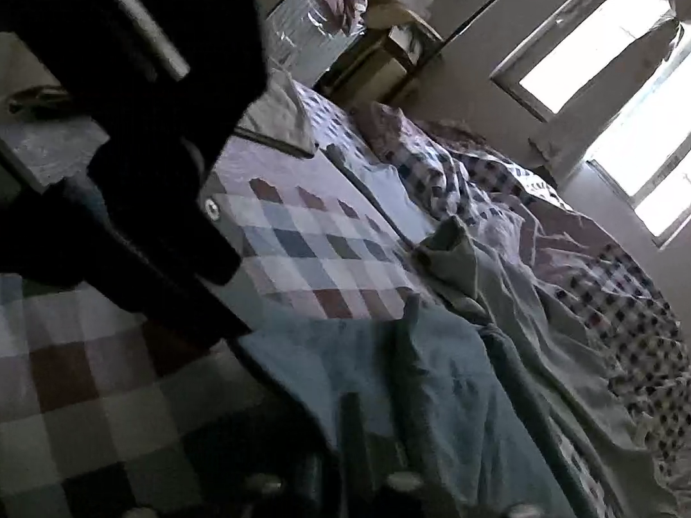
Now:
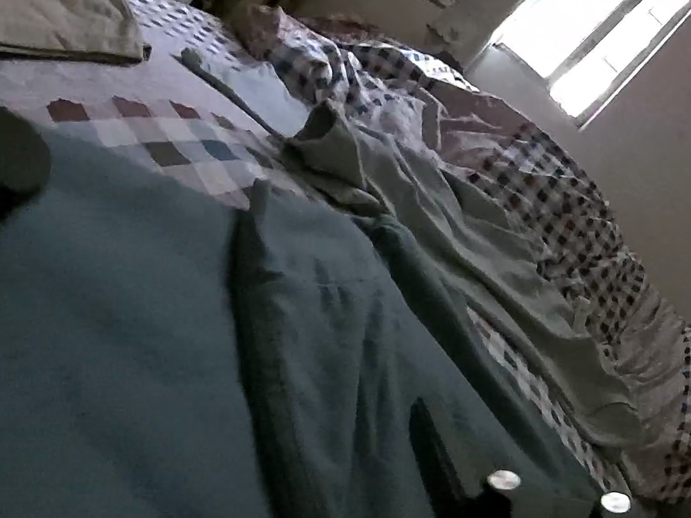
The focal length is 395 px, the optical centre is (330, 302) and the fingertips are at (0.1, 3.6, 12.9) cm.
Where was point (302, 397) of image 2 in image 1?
[443, 454]
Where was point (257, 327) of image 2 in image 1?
[410, 403]
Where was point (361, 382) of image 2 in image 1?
[483, 449]
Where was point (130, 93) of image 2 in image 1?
[308, 185]
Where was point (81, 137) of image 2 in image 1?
[282, 218]
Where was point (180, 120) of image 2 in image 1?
[347, 219]
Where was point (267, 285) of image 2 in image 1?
[417, 378]
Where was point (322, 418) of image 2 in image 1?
[458, 469]
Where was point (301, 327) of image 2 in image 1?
[441, 407]
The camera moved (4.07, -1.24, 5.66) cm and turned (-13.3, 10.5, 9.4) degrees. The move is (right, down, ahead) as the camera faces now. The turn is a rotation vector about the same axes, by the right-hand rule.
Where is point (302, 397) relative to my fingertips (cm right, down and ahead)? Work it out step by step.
In image 1: (443, 454)
Lens distortion: too large to triangulate
Estimated depth ≈ 13.3 cm
Right of the camera = (x - centre x) * depth / focal length = (302 - 330) * 13.3 / 395 = -0.9 cm
Down from the camera = (y - centre y) * depth / focal length = (397 - 302) * 13.3 / 395 = 3.2 cm
From the fingertips = (right, down, depth) - fingertips = (-0.9, 3.2, 13.3) - (0.1, 3.6, 12.9) = (-1.0, -0.4, 0.4) cm
Would closing now pinch that exact spot? yes
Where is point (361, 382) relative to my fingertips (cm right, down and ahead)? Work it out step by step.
In image 1: (483, 449)
Lens distortion: too large to triangulate
Estimated depth ≈ 15.7 cm
Right of the camera = (x - centre x) * depth / focal length = (361 - 330) * 15.7 / 395 = 1.2 cm
Down from the camera = (y - centre y) * depth / focal length = (382 - 302) * 15.7 / 395 = 3.2 cm
From the fingertips = (right, down, depth) - fingertips = (1.2, 3.2, 15.7) - (0.1, 3.6, 12.9) = (1.1, -0.4, 2.8) cm
Would closing now pinch that exact spot? no
